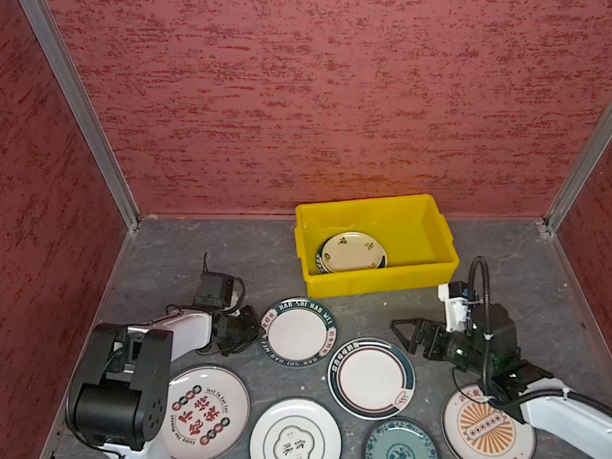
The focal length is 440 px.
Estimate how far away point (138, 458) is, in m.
0.534
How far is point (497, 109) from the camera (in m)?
1.025
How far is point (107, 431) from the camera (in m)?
0.491
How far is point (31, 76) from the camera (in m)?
0.850
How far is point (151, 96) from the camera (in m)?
0.995
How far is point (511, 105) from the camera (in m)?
1.015
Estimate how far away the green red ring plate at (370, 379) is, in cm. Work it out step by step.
Edges: (340, 348), (401, 410)
Real span ~ 17.8 cm
Span in pixels = sqrt((401 - 340)**2 + (410 - 348)**2) = 87 px
Distance = focal length * real span / span in pixels = 440 * 17.8 / 87 = 90.0 cm
